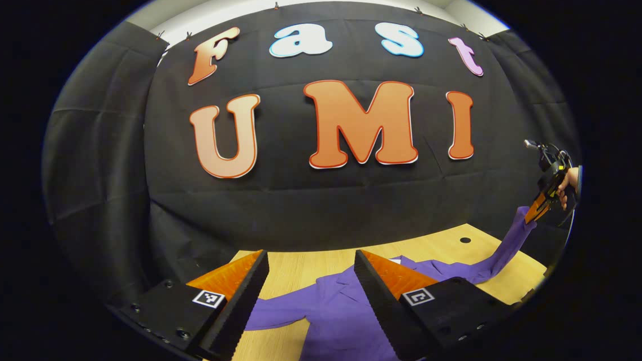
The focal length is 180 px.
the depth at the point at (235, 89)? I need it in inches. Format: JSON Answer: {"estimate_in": 22.3}
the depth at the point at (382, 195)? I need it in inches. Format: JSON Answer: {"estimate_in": 25.7}
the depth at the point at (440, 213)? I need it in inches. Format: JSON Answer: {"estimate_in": 27.0}
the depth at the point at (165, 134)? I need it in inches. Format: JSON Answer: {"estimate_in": 23.7}
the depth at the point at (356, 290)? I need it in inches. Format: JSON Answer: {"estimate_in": 16.9}
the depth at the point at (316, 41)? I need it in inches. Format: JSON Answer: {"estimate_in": 19.9}
